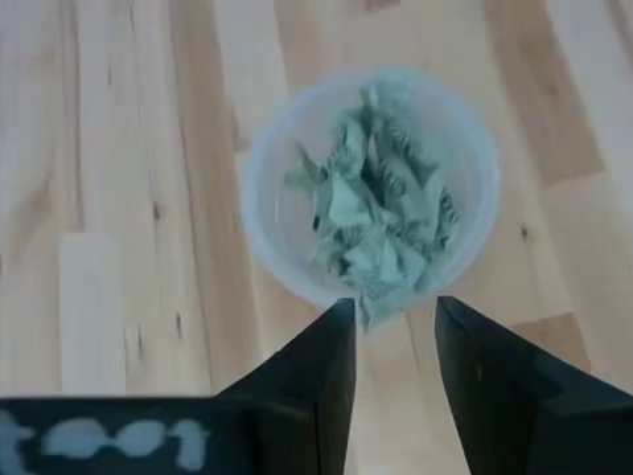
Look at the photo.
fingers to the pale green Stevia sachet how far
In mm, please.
Around 82 mm, I'd say.
